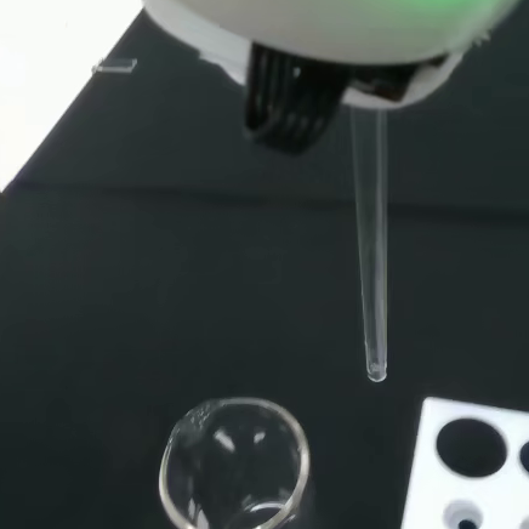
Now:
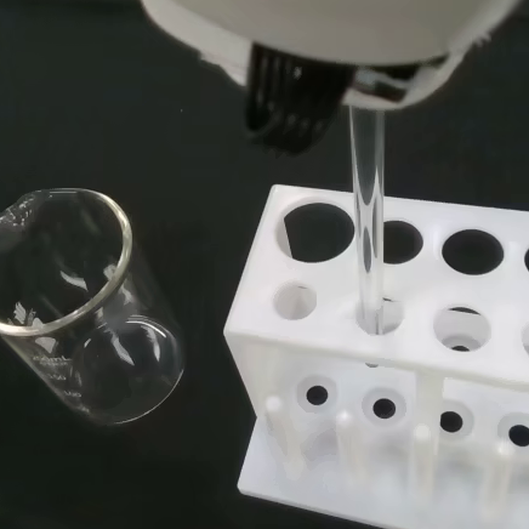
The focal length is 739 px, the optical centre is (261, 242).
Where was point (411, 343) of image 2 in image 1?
out of view
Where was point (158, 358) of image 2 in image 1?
out of view
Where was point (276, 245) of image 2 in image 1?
[436, 461]
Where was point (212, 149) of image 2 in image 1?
[330, 337]
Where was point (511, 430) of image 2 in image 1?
out of view
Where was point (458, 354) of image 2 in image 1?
out of view
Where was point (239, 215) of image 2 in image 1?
[362, 403]
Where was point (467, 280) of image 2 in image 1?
out of view
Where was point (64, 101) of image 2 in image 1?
[189, 286]
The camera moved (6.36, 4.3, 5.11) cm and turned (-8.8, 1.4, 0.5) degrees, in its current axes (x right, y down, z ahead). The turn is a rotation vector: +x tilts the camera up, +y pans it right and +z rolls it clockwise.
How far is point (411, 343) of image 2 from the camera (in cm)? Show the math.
Same point in image 1: out of view, so can't triangulate
Depth ~ 25.3 cm
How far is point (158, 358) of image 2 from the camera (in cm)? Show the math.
Same point in image 1: out of view, so can't triangulate
Depth ~ 33.5 cm
